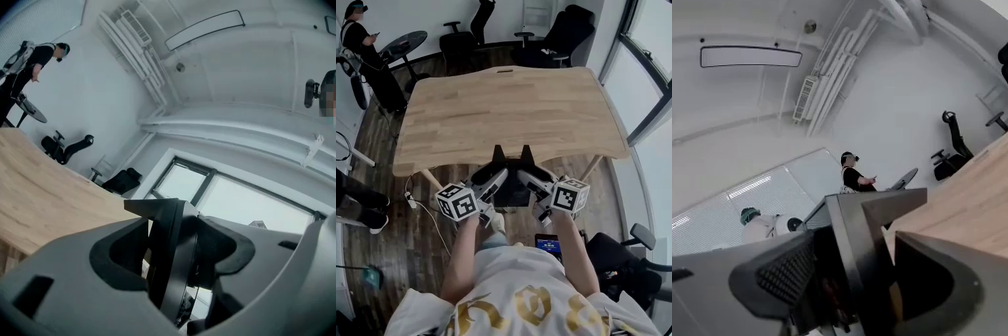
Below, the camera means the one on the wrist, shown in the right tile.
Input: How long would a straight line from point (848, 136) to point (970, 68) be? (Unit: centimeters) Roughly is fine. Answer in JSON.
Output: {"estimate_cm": 252}
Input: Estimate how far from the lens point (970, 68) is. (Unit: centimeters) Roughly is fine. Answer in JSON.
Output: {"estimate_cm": 140}
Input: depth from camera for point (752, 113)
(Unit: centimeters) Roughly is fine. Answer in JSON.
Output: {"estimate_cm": 266}
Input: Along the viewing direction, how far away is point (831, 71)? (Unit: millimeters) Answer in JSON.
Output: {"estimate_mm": 2301}
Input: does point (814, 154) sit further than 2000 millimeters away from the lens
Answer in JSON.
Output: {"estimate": true}
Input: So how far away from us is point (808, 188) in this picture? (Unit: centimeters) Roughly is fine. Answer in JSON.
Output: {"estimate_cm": 271}
